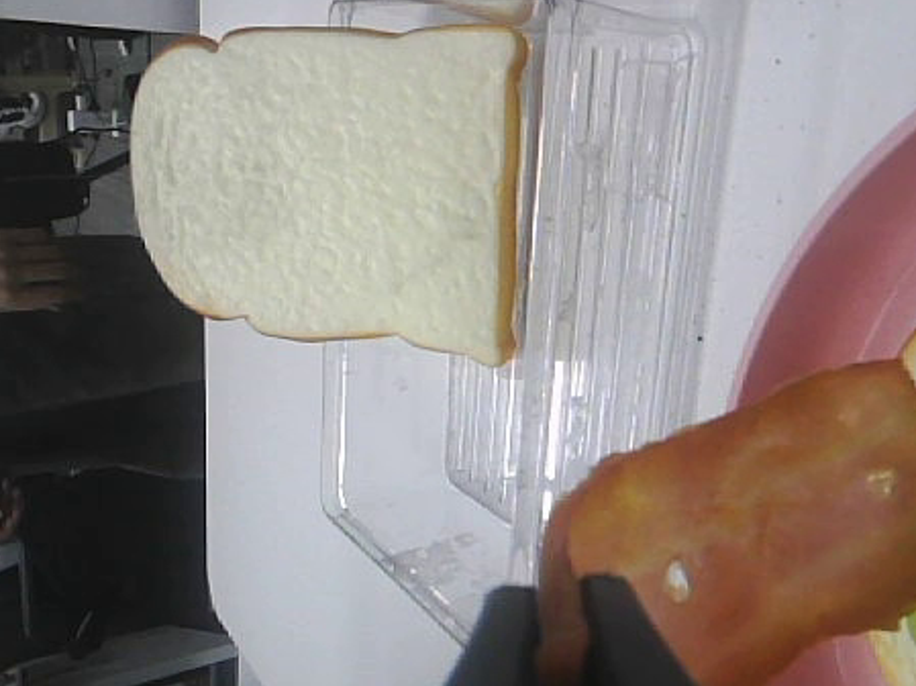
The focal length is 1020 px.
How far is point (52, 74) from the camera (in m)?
3.456
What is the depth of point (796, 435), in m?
0.115
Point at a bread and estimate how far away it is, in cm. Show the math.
Pixel: (323, 172)
Opposite edges: (133, 182), (514, 196)
Size in pixels = sqrt((514 - 133)**2 + (196 - 182)**2) = 381 px
Physical size ~ 12.9 cm
Distance = focal length * physical size / size in pixels = 1020 * 12.9 / 381 = 34.5 cm
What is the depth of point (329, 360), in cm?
37.2
